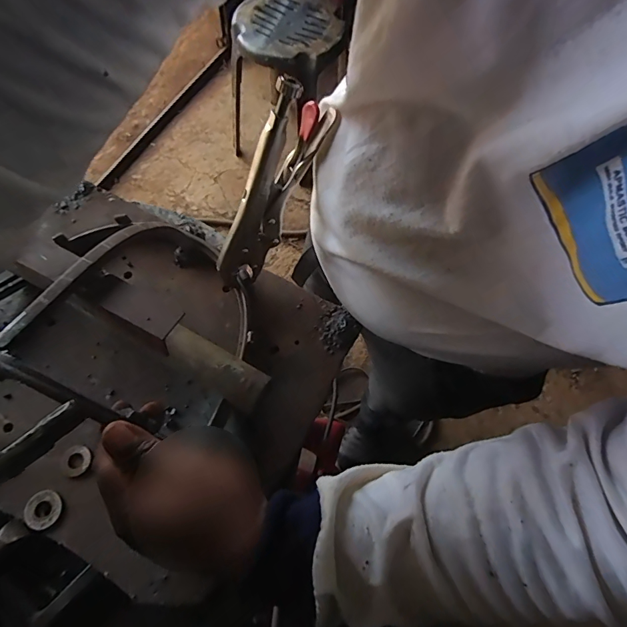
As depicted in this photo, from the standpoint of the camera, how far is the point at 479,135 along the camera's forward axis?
21.5 centimetres

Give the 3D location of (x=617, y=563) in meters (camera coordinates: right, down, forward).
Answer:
(0.143, 0.118, 0.197)

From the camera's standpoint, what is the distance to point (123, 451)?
0.252 meters

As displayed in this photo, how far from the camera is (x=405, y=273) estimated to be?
0.840 ft

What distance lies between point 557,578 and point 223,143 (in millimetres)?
1595

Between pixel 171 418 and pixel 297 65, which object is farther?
pixel 297 65

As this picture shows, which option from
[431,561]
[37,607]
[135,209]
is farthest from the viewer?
[135,209]

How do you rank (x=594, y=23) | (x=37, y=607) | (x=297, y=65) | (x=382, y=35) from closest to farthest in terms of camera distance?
(x=594, y=23) < (x=382, y=35) < (x=37, y=607) < (x=297, y=65)

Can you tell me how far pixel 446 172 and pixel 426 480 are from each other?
0.597 feet

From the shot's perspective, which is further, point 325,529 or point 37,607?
point 37,607

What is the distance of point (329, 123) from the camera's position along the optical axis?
288mm

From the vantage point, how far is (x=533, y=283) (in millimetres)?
215

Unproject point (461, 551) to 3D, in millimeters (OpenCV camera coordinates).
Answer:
(79, 127, 223)

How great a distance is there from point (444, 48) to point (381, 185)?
3.30 inches

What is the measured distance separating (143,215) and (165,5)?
0.272 m

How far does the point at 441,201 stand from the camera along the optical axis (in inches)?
9.28

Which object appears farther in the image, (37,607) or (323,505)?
(37,607)

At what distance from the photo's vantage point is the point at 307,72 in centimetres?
115.6

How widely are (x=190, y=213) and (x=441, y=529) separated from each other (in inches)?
55.03

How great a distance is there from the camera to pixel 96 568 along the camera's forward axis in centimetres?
31.6

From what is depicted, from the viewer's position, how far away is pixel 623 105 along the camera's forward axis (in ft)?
0.452

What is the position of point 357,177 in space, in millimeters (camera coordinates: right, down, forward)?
(28, -87, 266)

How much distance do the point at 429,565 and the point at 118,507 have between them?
0.579 feet
